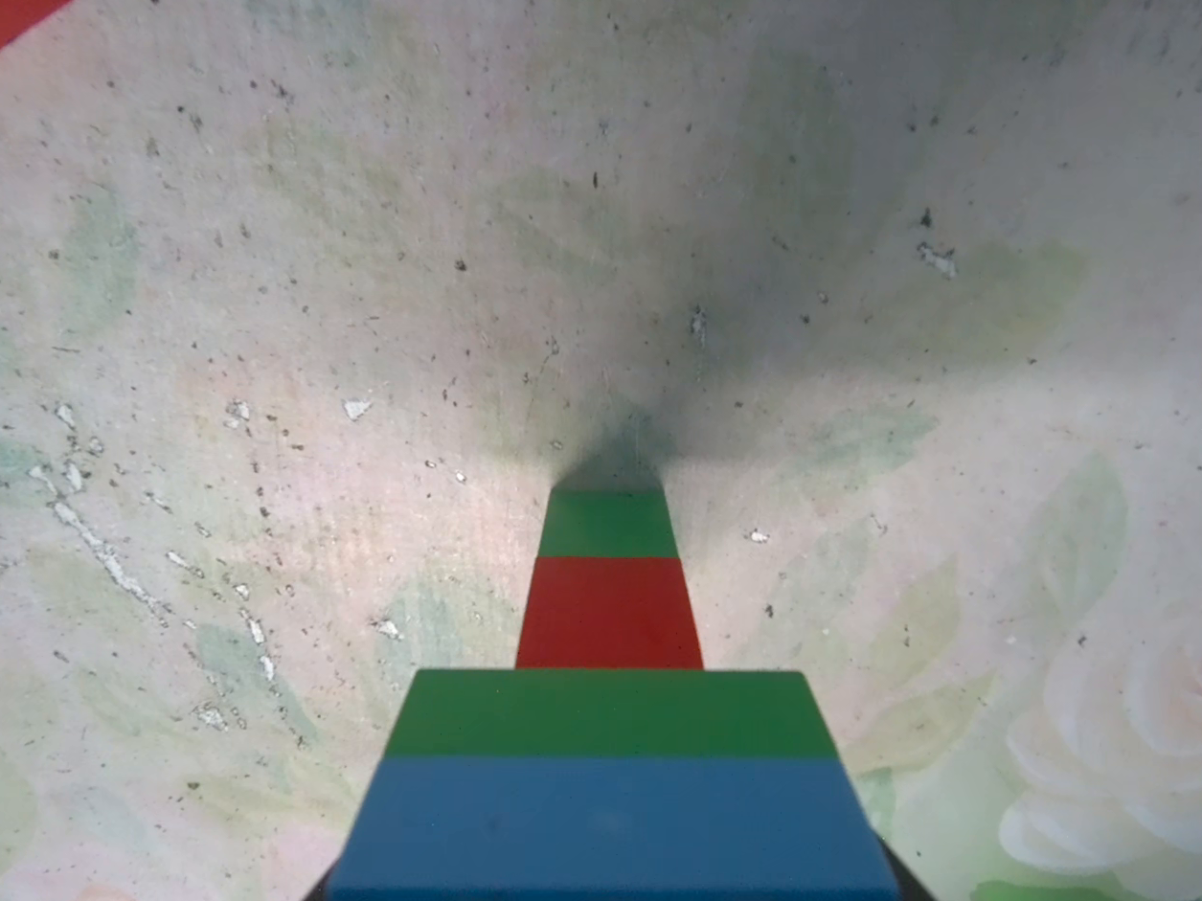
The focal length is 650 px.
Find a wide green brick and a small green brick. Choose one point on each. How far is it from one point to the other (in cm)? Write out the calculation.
Wide green brick: pixel (611, 713), depth: about 8.5 cm
Small green brick: pixel (608, 524), depth: about 15.8 cm
Gap across the image: about 1.9 cm
Depth gap = 15.8 - 8.5 = 7.3 cm
Distance = sqrt(gap across the image^2 + depth gap^2) = sqrt(1.9^2 + 7.3^2) = 7.5 cm
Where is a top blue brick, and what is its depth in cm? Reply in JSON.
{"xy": [611, 828], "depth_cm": 7.0}
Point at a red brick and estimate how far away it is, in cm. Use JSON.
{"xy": [611, 613], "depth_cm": 12.3}
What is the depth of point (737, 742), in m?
0.08
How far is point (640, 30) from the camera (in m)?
0.14
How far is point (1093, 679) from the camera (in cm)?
19.5
